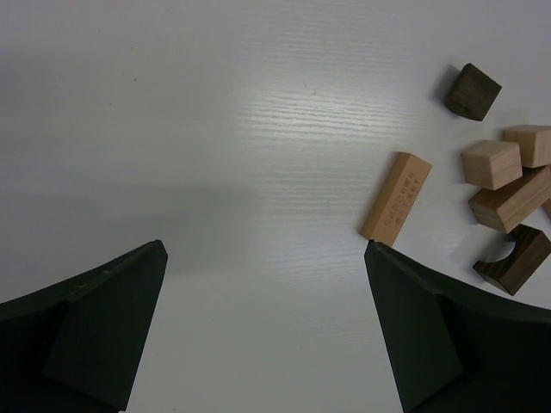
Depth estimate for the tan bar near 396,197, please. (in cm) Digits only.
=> 26.3
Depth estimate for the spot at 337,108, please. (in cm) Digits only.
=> 24.5
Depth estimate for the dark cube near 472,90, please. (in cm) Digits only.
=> 25.2
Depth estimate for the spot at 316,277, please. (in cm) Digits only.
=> 27.8
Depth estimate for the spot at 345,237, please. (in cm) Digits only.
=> 27.5
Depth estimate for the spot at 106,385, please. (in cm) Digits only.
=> 10.1
